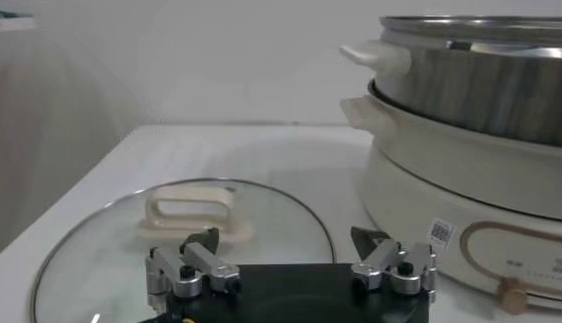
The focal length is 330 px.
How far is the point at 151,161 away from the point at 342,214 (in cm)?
31.2

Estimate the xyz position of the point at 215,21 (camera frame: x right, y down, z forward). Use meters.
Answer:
(-0.121, -0.257, 0.594)

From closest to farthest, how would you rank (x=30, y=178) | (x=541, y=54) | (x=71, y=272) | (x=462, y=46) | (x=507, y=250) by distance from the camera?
1. (x=541, y=54)
2. (x=462, y=46)
3. (x=507, y=250)
4. (x=71, y=272)
5. (x=30, y=178)

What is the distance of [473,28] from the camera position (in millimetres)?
225

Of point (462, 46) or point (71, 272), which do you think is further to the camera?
point (71, 272)

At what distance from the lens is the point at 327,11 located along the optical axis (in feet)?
1.94

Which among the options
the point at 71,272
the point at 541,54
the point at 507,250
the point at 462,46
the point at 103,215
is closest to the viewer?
the point at 541,54

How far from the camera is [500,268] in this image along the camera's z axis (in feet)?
0.88

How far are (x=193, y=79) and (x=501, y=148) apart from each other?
541 mm

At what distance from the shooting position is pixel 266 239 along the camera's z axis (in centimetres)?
35.6

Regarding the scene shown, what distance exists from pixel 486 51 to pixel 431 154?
0.09 meters

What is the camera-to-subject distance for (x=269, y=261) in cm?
32.7

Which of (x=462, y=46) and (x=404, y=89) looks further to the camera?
(x=404, y=89)

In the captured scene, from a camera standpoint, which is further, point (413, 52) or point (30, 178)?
point (30, 178)

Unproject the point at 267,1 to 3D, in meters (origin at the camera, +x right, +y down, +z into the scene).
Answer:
(-0.025, -0.287, 0.582)

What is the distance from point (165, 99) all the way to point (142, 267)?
422 millimetres

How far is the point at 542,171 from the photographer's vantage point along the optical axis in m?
0.23

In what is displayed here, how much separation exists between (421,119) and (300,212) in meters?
0.18

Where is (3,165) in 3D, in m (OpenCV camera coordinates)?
(-0.619, 0.009, 0.703)

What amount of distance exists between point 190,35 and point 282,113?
9.09 inches

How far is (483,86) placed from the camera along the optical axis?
0.752 ft

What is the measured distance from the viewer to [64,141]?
685 mm

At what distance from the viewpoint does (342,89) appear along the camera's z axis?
0.66 m
